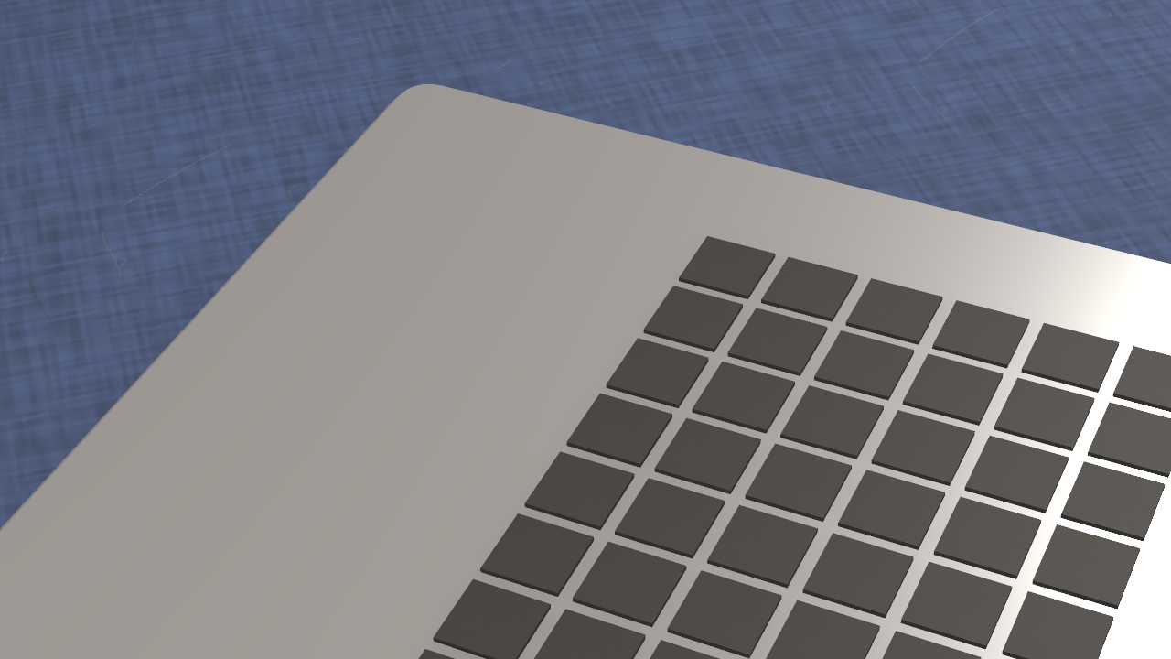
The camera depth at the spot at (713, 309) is 0.490m.
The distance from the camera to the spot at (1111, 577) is 0.428m.
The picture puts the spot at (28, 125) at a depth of 0.572m.
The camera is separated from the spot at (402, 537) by 0.441m.
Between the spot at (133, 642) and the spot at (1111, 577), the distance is 0.180m.
